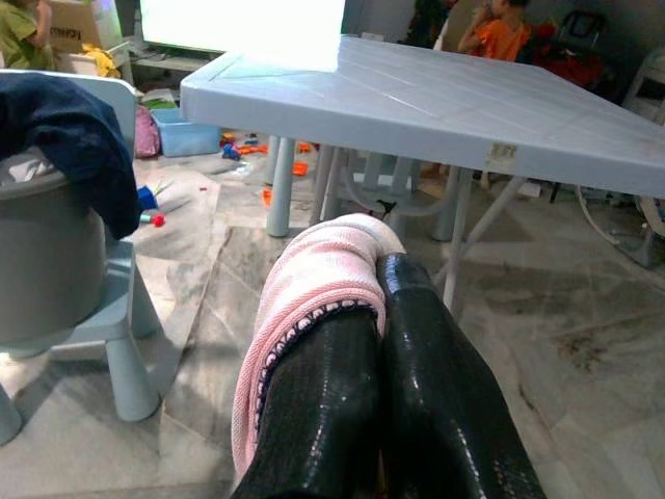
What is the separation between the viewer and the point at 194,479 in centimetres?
83.1

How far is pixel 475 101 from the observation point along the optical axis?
2.137 feet

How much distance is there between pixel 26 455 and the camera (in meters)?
0.828

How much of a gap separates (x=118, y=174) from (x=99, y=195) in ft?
0.151

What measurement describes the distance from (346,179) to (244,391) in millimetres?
1193

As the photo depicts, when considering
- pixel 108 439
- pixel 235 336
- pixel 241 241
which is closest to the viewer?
pixel 108 439

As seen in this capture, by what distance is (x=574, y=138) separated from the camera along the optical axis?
541 millimetres

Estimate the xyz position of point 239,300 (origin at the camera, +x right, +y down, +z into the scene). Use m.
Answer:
(-0.277, 0.168, 1.259)

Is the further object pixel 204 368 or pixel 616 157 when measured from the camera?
pixel 204 368

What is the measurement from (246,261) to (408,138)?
3.373ft

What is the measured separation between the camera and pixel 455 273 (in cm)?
104.1

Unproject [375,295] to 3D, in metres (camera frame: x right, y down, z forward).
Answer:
(0.007, 0.009, 0.071)

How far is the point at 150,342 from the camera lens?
3.557 feet

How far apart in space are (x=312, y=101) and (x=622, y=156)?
1.225ft

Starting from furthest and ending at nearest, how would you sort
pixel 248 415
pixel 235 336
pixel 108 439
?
pixel 235 336
pixel 108 439
pixel 248 415

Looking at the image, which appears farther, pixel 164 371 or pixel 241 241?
pixel 241 241

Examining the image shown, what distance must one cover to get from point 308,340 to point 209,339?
3.716 ft

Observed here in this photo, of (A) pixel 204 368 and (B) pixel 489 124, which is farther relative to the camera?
(A) pixel 204 368

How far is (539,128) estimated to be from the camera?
0.563 meters

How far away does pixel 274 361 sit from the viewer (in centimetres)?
6.4

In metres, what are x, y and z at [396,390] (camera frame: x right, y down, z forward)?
(0.009, 0.020, 0.059)

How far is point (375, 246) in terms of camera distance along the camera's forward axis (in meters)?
0.098

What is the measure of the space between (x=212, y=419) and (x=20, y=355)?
495mm
